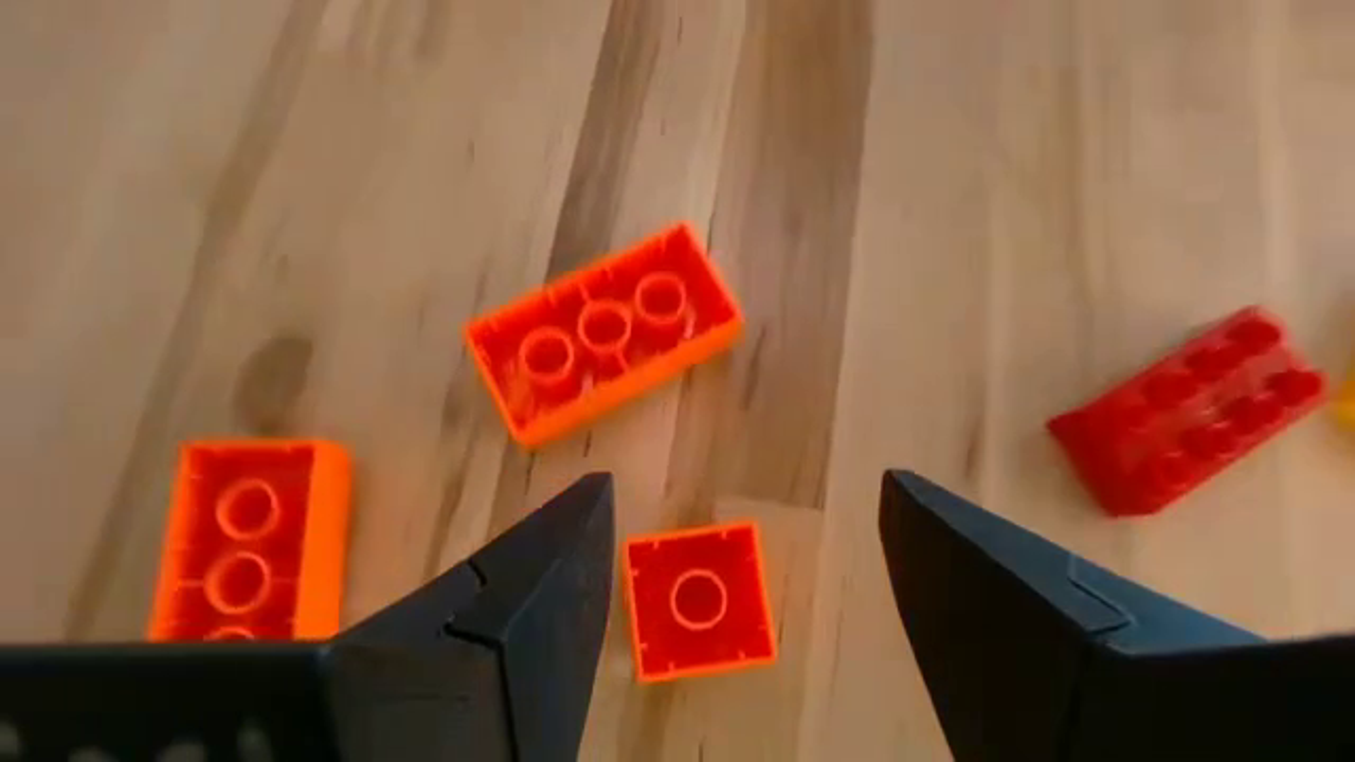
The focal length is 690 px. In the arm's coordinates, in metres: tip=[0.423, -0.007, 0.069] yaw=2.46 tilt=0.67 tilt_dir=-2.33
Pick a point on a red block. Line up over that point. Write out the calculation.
Red block: pixel (1188, 415)
Going straight down, the gripper lands at: (720, 532)
Offset right in the picture ≈ 0.124 m
Offset up in the picture ≈ 0.031 m
Picture right, in the arm's axes = (cos(yaw), sin(yaw)) = (cos(2.46), sin(2.46)) = (-0.777, 0.630)
Picture up, in the arm's axes = (-sin(yaw), cos(yaw)) = (-0.630, -0.777)
Move = offset right * picture right + offset up * picture up = 0.124 * (-0.777, 0.630) + 0.031 * (-0.630, -0.777) = (-0.116, 0.054) m
Goal = tip + move = (0.423, -0.007) + (-0.116, 0.054) = (0.307, 0.047) m
Length of the move = sqrt((-0.116)^2 + 0.054^2) = 0.128 m
Lined up before the move (within 0.02 m)? 0.128 >= 0.02, so no
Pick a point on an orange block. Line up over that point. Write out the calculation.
Orange block: pixel (257, 536)
Going straight down, the gripper lands at: (720, 532)
Offset right in the picture ≈ -0.105 m
Offset up in the picture ≈ -0.003 m
Picture right, in the arm's axes = (cos(yaw), sin(yaw)) = (cos(2.46), sin(2.46)) = (-0.777, 0.630)
Picture up, in the arm's axes = (-sin(yaw), cos(yaw)) = (-0.630, -0.777)
Move = offset right * picture right + offset up * picture up = -0.105 * (-0.777, 0.630) + (-0.003) * (-0.630, -0.777) = (0.083, -0.064) m
Goal = tip + move = (0.423, -0.007) + (0.083, -0.064) = (0.506, -0.071) m
Length of the move = sqrt(0.083^2 + (-0.064)^2) = 0.105 m
Lined up before the move (within 0.02 m)? 0.105 >= 0.02, so no
